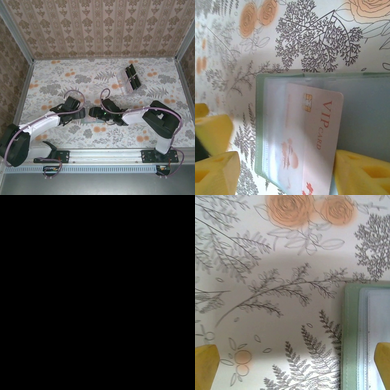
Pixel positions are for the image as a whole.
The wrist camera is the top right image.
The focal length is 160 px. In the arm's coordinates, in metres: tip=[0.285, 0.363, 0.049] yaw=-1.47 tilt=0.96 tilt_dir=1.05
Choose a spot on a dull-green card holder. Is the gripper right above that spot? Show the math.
Dull-green card holder: at (380, 118)
Spot straight below the gripper: (305, 151)
Offset right in the picture ≈ 0.042 m
Offset up in the picture ≈ 0.023 m
Picture right, in the arm's axes = (cos(yaw), sin(yaw)) = (cos(-1.47), sin(-1.47)) = (0.101, -0.995)
Picture up, in the arm's axes = (-sin(yaw), cos(yaw)) = (0.995, 0.101)
Move = offset right × picture right + offset up × picture up = 0.042 × (0.101, -0.995) + 0.023 × (0.995, 0.101) = (0.027, -0.039) m
Goal = tip + move = (0.285, 0.363) + (0.027, -0.039) = (0.312, 0.324) m
Distance to move = √(0.027² + (-0.039)²) = 0.047 m
Lined up (within 0.02 m)? 0.047 ≥ 0.02, so no
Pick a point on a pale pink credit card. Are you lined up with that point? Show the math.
Pale pink credit card: at (315, 122)
Spot straight below the gripper: (305, 151)
Offset right in the picture ≈ 0.010 m
Offset up in the picture ≈ 0.020 m
Picture right, in the arm's axes = (cos(yaw), sin(yaw)) = (cos(-1.47), sin(-1.47)) = (0.101, -0.995)
Picture up, in the arm's axes = (-sin(yaw), cos(yaw)) = (0.995, 0.101)
Move = offset right × picture right + offset up × picture up = 0.010 × (0.101, -0.995) + 0.020 × (0.995, 0.101) = (0.021, -0.008) m
Goal = tip + move = (0.285, 0.363) + (0.021, -0.008) = (0.306, 0.355) m
Distance to move = √(0.021² + (-0.008)²) = 0.022 m
Lined up (within 0.02 m)? 0.022 ≥ 0.02, so no
